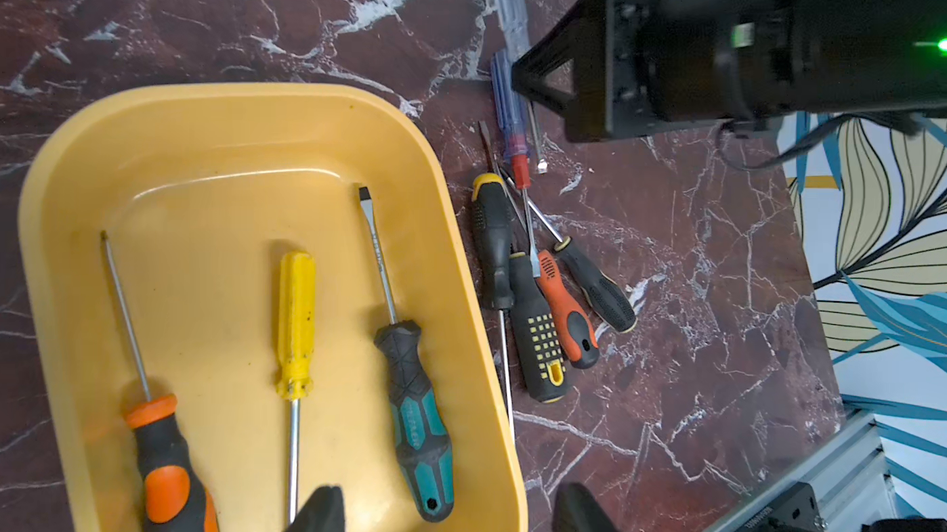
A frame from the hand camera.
sideways and vertical correction to aim the gripper at the orange-and-black screwdriver @ (x=180, y=522)?
Left by 10.7 cm / down by 8.7 cm

Are my fingertips within 20 cm of the yellow-capped screwdriver @ (x=297, y=262)? Reply YES or NO.
YES

What forward advance puts the fingertips level with the orange-and-black screwdriver @ (x=180, y=522)?
About 5.4 cm

